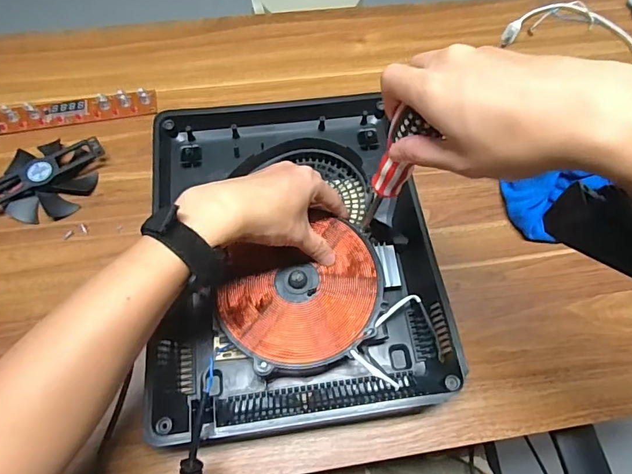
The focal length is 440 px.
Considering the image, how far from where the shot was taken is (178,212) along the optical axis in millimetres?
312

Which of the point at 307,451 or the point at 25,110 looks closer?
the point at 307,451

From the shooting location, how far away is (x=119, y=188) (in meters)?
0.522

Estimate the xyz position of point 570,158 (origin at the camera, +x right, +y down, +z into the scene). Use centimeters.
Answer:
(12.5, -3.9, 21.4)

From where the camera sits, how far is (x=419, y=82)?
255 millimetres

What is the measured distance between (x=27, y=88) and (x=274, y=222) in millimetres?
455

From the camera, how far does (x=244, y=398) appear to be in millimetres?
407

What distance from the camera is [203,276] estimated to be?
316mm

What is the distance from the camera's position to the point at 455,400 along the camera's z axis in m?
0.427

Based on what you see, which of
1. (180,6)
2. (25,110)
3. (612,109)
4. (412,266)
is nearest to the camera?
(612,109)

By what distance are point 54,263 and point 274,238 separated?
27.5 cm

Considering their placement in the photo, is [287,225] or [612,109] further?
[287,225]

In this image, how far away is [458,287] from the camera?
467 millimetres

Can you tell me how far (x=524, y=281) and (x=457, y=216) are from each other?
0.103m

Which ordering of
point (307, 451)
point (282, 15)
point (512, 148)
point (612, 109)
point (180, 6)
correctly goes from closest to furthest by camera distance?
point (612, 109)
point (512, 148)
point (307, 451)
point (282, 15)
point (180, 6)

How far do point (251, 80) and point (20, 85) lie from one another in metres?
0.302

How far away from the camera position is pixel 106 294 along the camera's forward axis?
0.926ft

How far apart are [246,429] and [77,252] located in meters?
0.277

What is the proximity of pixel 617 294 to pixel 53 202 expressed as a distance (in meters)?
0.629

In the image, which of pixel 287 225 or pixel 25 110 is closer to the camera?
pixel 287 225

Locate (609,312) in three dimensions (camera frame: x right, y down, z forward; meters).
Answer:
(0.313, 0.081, 0.463)

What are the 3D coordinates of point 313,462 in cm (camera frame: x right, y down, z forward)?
(-0.3, 20.5, 39.9)

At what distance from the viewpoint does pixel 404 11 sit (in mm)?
657
